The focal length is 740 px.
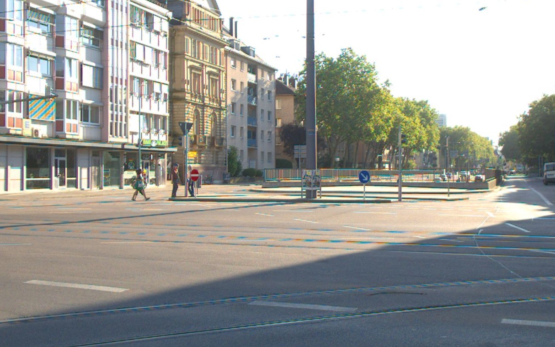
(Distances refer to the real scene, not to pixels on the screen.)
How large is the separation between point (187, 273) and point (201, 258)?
5.77 feet

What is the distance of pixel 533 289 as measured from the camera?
31.3ft

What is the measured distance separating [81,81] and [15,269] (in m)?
49.0

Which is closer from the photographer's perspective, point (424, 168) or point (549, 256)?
point (549, 256)

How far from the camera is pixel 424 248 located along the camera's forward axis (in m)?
14.6

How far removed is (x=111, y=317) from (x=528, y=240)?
1101 centimetres

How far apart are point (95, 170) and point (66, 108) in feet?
21.7

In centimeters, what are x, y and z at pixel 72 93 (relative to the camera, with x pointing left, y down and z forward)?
(1563, -581, 5570)

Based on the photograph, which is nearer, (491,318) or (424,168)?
(491,318)

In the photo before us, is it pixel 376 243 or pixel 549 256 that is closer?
pixel 549 256

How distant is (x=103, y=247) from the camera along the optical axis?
14.4 metres

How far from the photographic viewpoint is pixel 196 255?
12.9 meters

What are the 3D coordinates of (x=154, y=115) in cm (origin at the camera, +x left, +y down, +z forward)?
(1180, -525, 7046)

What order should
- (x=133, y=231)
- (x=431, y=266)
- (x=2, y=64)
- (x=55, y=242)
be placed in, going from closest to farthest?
(x=431, y=266) → (x=55, y=242) → (x=133, y=231) → (x=2, y=64)

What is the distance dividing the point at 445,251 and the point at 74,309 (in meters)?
8.16

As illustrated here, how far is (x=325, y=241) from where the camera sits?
635 inches

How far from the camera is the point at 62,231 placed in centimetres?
1849

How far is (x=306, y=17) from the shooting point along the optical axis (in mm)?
33912

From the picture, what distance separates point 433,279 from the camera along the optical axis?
10.3 m

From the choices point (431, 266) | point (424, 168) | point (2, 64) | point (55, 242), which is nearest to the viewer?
point (431, 266)

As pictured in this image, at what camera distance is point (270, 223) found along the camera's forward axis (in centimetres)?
2117

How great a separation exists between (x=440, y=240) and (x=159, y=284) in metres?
8.20

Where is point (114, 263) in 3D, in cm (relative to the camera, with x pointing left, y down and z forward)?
(258, 135, 1160)
